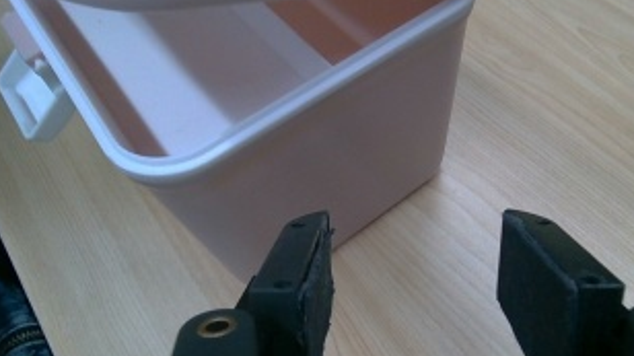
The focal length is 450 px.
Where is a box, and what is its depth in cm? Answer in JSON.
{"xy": [315, 89], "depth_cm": 15.4}
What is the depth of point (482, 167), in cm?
29.2
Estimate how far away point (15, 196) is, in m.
0.296
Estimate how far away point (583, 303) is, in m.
0.071
